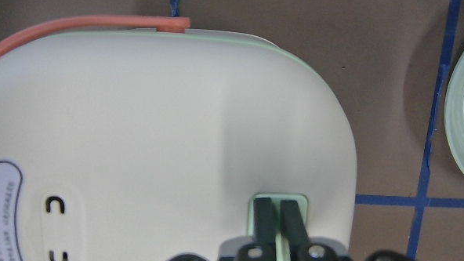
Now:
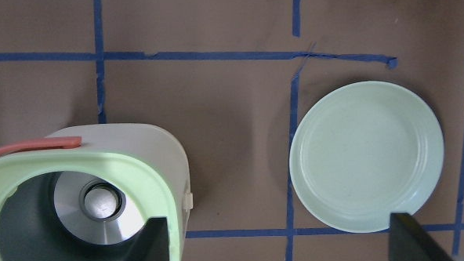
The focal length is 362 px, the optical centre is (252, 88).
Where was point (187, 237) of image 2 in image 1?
hidden
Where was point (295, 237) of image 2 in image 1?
[426, 208]
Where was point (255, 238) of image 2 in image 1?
[372, 207]
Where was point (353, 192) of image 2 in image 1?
out of view
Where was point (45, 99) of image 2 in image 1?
out of view
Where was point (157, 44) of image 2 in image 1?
out of view
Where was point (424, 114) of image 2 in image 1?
out of view
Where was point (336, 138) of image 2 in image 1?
out of view
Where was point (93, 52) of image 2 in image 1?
out of view
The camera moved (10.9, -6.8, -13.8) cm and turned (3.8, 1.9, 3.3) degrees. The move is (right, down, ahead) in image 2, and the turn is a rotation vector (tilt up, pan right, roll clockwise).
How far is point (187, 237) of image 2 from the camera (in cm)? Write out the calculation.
In image 1: hidden, so can't triangulate
Depth by eye ≈ 48.2 cm
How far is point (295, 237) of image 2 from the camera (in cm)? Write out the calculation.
In image 1: (426, 208)
Lens distortion: small
Without the rotation = (426, 208) rotated by (-3.8, -1.9, -3.3) degrees = (423, 223)
Disparity in x = 423 - 295 = 128 px
Pixels from centre = 423 - 252 = 171 px
Depth = (focal length * move right - pixels from centre * move ahead) / disparity = (362 * 10.9 - 171 * (-13.8)) / 128 = (3945.8 - (-2359.8)) / 128 = 6305.6 / 128 = 49.3 cm
